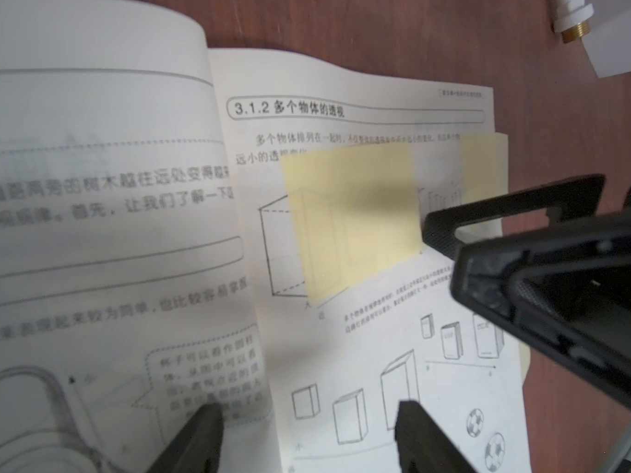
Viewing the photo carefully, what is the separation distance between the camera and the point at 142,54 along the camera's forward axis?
0.091m

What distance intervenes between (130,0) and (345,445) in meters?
0.174

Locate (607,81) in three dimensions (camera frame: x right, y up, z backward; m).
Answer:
(0.349, 0.173, -0.368)

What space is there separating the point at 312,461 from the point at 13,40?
16.0cm

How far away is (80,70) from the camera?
8.3 centimetres

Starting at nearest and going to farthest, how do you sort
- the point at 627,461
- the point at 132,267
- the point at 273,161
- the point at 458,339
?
1. the point at 132,267
2. the point at 273,161
3. the point at 458,339
4. the point at 627,461

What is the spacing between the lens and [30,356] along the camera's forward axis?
79 millimetres

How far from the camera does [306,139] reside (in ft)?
0.398

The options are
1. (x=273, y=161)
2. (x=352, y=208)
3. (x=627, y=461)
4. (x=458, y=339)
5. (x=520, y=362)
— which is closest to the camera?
(x=273, y=161)

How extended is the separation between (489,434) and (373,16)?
9.30 inches

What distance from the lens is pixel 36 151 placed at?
0.078 m

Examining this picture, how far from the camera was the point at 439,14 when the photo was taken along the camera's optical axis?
18.4 centimetres

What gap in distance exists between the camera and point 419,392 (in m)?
0.160

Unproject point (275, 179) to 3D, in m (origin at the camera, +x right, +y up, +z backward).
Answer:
(-0.015, 0.020, -0.115)

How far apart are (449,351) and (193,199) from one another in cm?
15.4

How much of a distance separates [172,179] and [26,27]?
0.048 meters

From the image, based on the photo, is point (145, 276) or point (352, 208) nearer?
point (145, 276)

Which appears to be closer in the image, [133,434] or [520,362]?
[133,434]

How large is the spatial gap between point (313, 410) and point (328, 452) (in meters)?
0.020

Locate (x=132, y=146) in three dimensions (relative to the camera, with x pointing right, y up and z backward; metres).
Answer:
(-0.053, 0.024, -0.089)

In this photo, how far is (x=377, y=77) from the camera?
0.146 meters

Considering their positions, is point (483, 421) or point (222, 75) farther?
point (483, 421)

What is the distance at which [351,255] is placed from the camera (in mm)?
137
